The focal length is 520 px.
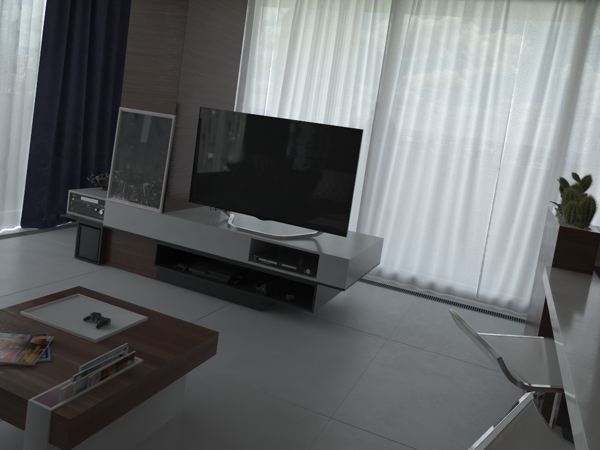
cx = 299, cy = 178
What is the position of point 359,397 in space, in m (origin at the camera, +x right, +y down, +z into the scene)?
(0.29, 1.06, 2.51)

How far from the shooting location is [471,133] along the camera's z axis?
4.31 m

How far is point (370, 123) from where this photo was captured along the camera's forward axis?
183 inches

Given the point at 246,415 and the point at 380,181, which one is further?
the point at 380,181

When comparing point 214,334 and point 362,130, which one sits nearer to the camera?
point 214,334

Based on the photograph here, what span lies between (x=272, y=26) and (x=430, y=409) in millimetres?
3682

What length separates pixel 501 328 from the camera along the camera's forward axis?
3.80 m

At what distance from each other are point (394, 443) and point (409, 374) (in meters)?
0.70

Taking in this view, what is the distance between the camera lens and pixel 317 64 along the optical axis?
4841 millimetres

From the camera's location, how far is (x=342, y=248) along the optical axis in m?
3.40

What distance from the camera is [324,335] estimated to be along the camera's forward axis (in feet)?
10.5

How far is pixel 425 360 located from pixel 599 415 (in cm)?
207

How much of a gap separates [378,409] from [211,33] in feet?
9.22

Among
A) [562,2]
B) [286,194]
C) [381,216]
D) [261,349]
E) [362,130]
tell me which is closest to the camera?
[261,349]

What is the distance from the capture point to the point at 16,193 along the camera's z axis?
4.52 meters

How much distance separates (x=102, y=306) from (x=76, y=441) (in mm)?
832

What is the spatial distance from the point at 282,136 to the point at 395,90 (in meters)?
1.50

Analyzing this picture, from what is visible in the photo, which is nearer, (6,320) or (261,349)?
(6,320)

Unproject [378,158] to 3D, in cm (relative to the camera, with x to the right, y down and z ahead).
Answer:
(70, -18, 463)

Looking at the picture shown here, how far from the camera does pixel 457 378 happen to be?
287 cm

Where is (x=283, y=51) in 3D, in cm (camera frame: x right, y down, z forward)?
(-15, -122, 495)

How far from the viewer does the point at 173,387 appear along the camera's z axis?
6.87 ft

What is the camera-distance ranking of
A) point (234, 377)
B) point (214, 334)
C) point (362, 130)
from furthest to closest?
point (362, 130) → point (234, 377) → point (214, 334)
